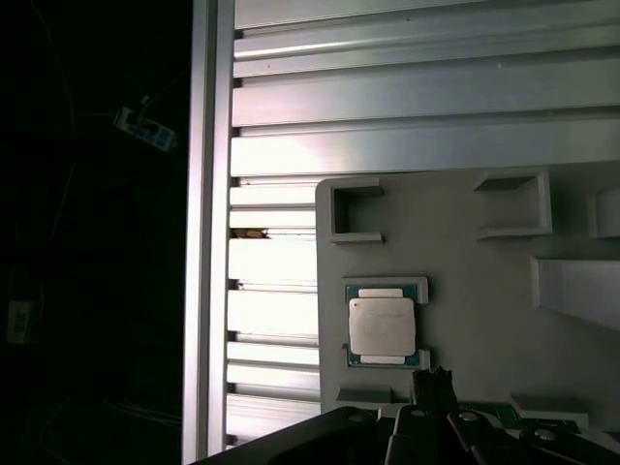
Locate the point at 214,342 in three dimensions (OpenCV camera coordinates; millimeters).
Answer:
(-71, 77, 290)

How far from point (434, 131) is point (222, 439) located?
269 mm

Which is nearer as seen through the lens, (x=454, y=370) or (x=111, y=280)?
(x=454, y=370)

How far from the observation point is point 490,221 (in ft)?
0.78

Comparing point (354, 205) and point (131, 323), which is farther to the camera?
point (131, 323)

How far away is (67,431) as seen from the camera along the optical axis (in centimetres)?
140.4

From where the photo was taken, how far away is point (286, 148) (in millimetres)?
286

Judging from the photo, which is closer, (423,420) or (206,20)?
(423,420)

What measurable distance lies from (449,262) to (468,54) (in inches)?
5.48

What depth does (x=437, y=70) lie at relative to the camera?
25.9cm

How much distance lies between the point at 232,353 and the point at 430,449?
0.725 ft

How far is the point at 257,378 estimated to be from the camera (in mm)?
283

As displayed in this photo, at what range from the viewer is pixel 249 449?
89mm

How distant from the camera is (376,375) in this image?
0.25 metres

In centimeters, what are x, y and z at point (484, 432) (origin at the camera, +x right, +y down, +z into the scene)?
(4.5, 4.9, 9.7)

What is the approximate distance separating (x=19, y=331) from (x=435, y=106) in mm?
1783

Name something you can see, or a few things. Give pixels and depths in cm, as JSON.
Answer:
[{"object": "cpu", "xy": [380, 325], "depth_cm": 24.1}]

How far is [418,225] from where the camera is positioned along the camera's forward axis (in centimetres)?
24.9
